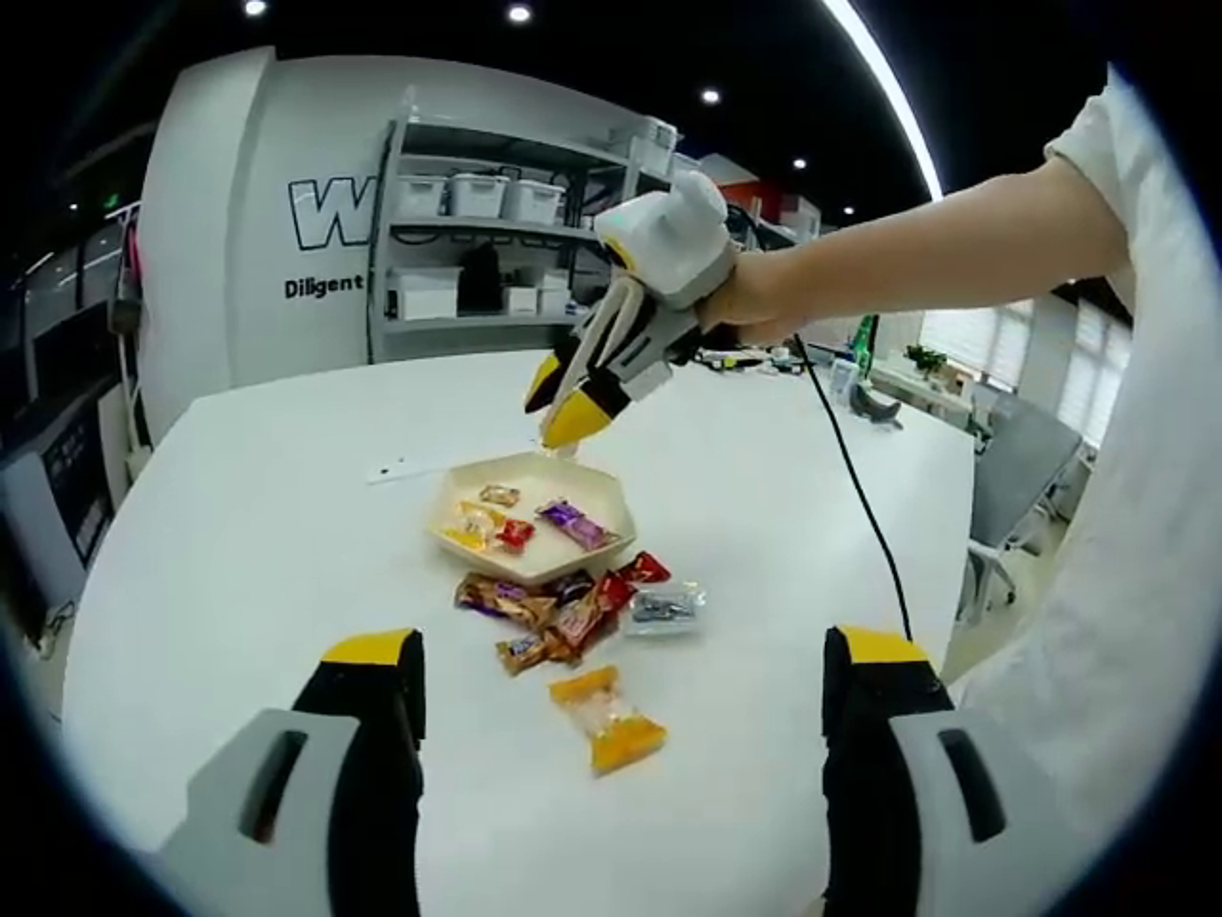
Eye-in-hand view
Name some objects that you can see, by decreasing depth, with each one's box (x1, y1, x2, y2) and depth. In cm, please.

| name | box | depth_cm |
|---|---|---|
| green potted plant | [905, 344, 947, 382] | 291.2 |
| white storage bin | [538, 288, 571, 317] | 259.6 |
| white storage bin | [506, 287, 538, 315] | 248.8 |
| white storage bin | [613, 117, 678, 178] | 222.0 |
| white storage bin | [502, 180, 565, 225] | 190.7 |
| white storage bin | [393, 267, 460, 321] | 185.4 |
| gray metal shelf | [390, 216, 598, 245] | 173.4 |
| white storage bin | [449, 174, 508, 218] | 172.6 |
| white storage bin | [395, 176, 447, 220] | 160.3 |
| beige hexagonal tray | [428, 453, 636, 585] | 49.1 |
| purple candy packet | [537, 501, 619, 550] | 38.6 |
| red candy packet | [617, 550, 672, 585] | 36.7 |
| yellow candy packet | [443, 501, 508, 550] | 35.8 |
| purple candy packet | [542, 569, 594, 608] | 33.2 |
| clear plastic packet | [622, 583, 706, 636] | 32.1 |
| brown candy packet | [454, 573, 556, 630] | 29.5 |
| yellow candy packet | [550, 665, 666, 776] | 20.4 |

